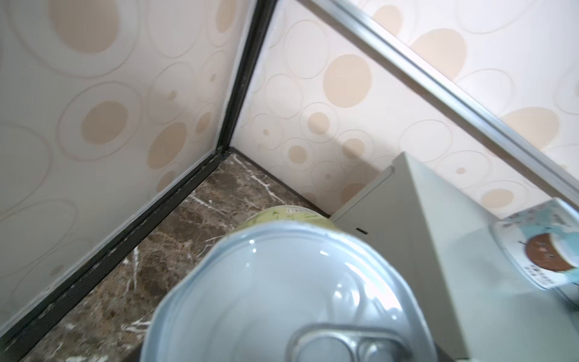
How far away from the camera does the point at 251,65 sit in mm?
468

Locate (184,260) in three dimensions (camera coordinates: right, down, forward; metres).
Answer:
(-0.198, 0.144, 0.392)

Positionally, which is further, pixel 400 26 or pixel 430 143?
pixel 430 143

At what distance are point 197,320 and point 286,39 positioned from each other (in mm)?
504

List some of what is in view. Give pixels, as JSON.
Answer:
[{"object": "green-labelled tin", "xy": [291, 282]}]

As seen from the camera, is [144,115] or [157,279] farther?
[157,279]

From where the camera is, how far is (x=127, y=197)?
15.03 inches

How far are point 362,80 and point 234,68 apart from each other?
0.293 m

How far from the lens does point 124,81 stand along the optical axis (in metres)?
0.243

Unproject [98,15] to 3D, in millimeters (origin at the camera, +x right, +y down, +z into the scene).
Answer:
(-171, -140, 183)

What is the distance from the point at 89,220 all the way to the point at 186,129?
0.730ft

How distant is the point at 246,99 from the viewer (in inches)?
21.91

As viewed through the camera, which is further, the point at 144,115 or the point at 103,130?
the point at 144,115

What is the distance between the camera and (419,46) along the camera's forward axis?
378 millimetres

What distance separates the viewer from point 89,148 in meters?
0.251

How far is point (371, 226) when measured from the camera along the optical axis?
25.3 cm

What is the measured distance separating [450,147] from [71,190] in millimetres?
683

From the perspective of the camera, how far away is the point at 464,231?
208 millimetres
